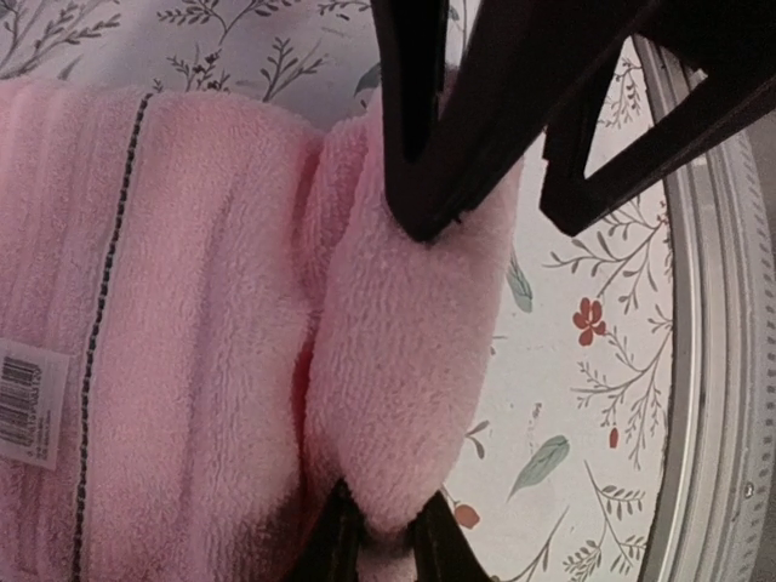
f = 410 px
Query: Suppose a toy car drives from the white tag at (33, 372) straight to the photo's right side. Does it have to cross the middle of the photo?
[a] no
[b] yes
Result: b
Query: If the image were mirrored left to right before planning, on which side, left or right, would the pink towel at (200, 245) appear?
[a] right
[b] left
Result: a
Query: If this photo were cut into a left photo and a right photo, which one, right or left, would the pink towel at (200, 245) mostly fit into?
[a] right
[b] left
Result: b
